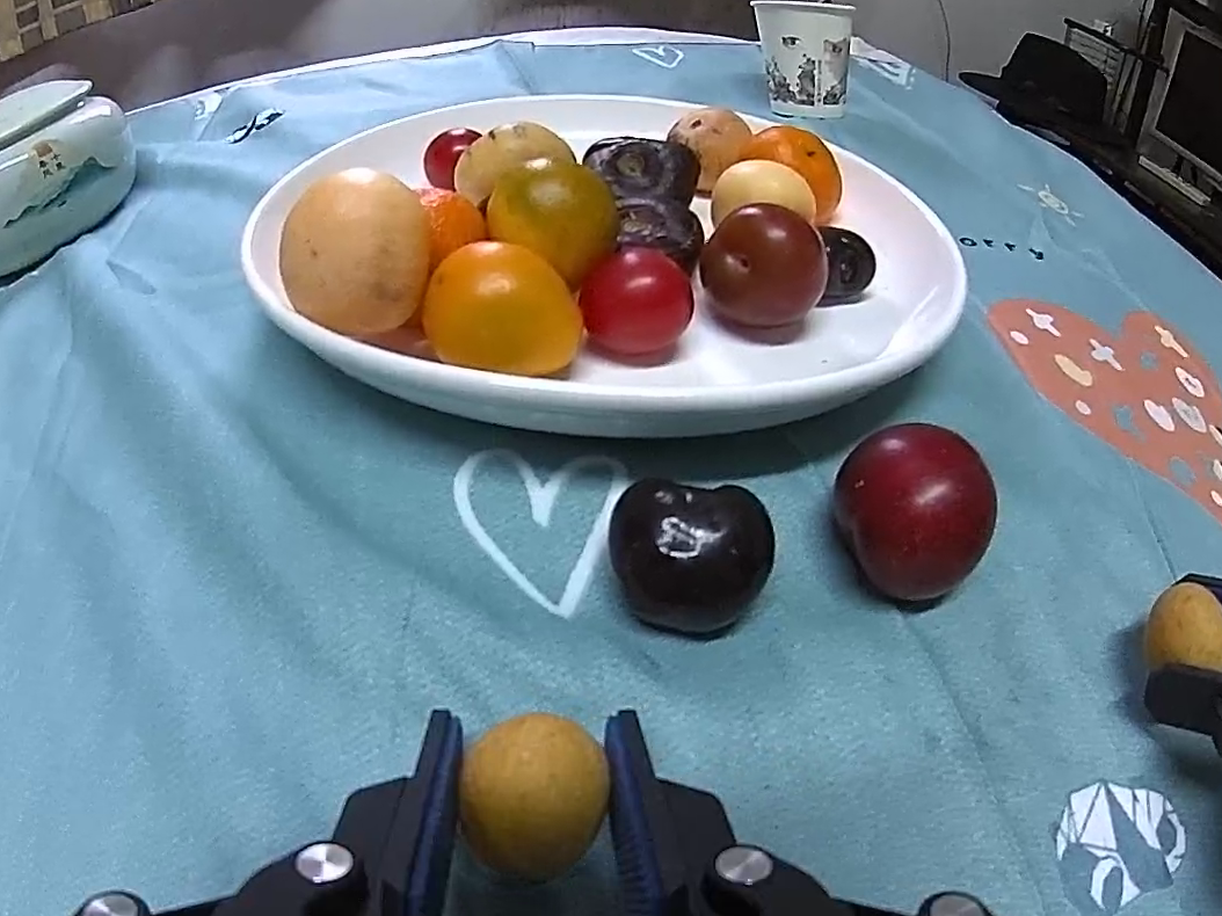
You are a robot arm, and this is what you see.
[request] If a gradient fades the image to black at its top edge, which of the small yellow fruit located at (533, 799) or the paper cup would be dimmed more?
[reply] the paper cup
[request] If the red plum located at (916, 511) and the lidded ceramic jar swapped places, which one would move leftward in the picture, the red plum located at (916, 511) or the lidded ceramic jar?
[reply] the red plum
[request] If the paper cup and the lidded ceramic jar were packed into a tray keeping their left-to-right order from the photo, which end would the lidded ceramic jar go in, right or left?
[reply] left
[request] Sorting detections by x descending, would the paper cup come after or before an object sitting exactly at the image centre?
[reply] before
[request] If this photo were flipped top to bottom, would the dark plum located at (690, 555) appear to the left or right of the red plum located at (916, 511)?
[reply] left
